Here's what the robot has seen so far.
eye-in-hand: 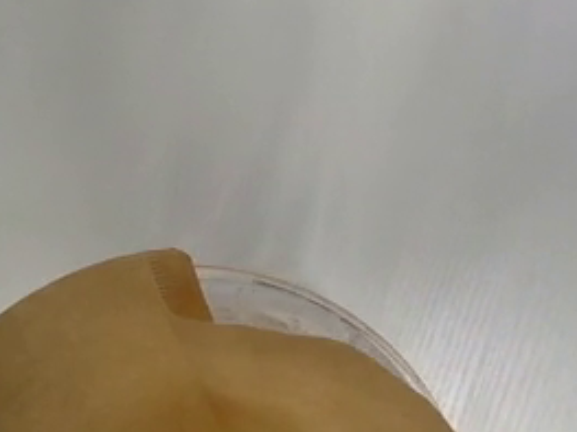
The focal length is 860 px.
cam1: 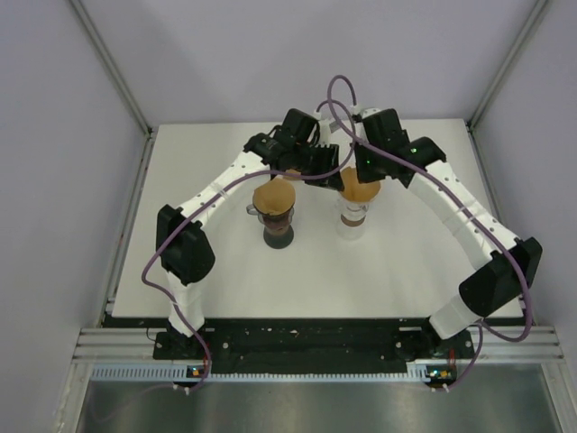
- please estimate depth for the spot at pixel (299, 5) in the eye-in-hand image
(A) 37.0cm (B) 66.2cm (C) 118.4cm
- (A) 37.0cm
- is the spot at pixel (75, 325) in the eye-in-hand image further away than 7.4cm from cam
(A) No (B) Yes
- (B) Yes
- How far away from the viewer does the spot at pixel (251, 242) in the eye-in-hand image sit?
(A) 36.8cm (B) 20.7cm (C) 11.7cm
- (A) 36.8cm
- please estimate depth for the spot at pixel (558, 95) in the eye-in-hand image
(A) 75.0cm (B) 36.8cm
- (B) 36.8cm
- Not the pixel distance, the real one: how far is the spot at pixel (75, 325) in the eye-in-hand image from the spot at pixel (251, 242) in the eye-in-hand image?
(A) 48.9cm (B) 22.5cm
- (B) 22.5cm
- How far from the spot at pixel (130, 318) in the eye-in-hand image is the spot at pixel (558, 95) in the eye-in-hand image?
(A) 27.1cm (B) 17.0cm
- (A) 27.1cm
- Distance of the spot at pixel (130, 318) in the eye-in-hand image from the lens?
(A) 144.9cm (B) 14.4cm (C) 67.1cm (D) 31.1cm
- (B) 14.4cm
